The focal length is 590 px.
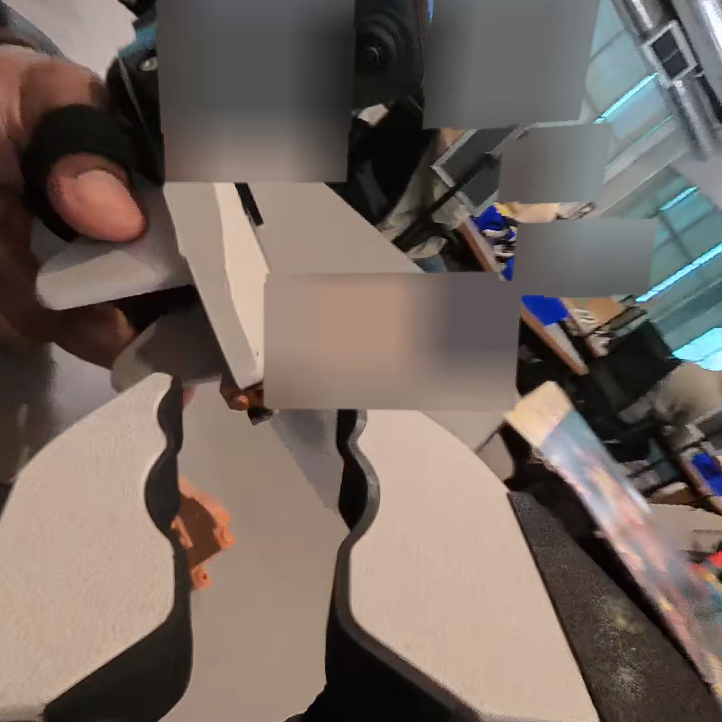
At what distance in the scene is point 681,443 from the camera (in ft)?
12.99

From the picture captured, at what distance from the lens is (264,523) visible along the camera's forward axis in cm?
27.7

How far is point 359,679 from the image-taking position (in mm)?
69

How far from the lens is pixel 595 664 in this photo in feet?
0.23

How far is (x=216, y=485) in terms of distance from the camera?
267 millimetres

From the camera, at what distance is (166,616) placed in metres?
0.07

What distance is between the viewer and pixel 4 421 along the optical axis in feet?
0.64

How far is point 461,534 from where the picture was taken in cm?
8.7

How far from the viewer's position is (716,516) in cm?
474.6
